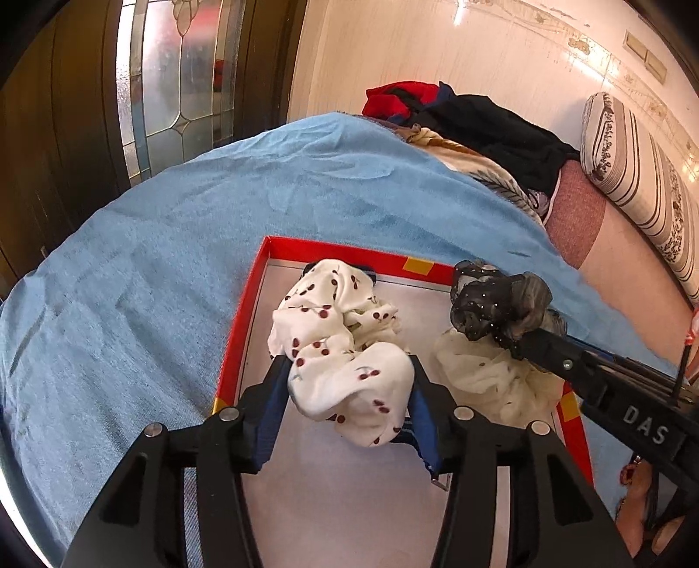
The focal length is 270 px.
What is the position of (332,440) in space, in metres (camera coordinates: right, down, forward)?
(-0.008, 0.082, 0.133)

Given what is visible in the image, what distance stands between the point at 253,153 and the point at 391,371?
0.379 metres

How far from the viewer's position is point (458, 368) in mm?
155

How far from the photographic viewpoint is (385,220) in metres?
0.296

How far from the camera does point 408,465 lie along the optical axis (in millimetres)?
129

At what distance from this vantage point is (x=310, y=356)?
0.332 feet

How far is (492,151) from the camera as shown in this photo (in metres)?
0.439

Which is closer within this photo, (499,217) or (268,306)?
(268,306)

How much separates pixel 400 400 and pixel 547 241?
0.482 metres

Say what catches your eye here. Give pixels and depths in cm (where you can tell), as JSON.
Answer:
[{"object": "blue blanket", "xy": [153, 271], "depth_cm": 17.8}, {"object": "white cherry-print scrunchie", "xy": [340, 345], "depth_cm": 10.5}, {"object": "cream dotted scrunchie", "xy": [485, 380], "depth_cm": 14.2}, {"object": "grey-black sheer scrunchie", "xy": [499, 306], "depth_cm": 13.0}, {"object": "striped bolster", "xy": [641, 175]}, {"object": "red-rimmed tray", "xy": [243, 313], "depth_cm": 15.5}]

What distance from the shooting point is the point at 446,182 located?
376mm

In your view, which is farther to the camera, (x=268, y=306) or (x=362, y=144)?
(x=362, y=144)

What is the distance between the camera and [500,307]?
0.130 meters

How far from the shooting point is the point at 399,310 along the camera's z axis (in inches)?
8.06

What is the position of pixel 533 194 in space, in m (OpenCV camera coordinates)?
(0.394, -0.208, 0.440)

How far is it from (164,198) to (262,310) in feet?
0.657

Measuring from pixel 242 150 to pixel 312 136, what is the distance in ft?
0.389

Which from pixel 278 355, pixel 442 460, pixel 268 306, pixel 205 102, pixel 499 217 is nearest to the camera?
pixel 442 460
